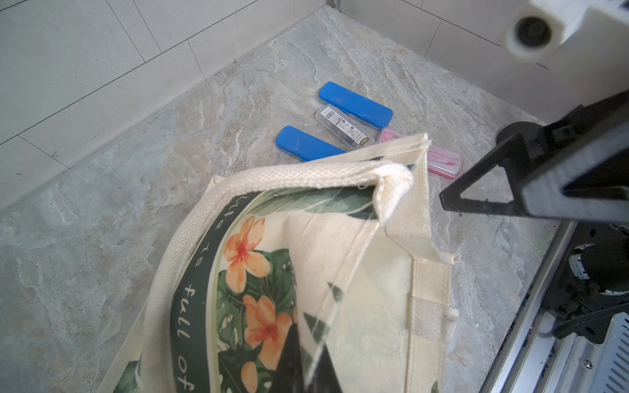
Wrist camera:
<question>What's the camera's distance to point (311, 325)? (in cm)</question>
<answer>7.2</answer>
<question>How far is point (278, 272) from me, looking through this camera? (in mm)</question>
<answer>100</answer>
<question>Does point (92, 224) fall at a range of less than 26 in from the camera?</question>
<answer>Yes.</answer>
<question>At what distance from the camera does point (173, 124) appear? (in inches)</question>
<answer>17.9</answer>
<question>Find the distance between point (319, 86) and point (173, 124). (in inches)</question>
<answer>12.7</answer>
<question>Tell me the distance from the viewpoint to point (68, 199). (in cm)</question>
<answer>38.7</answer>
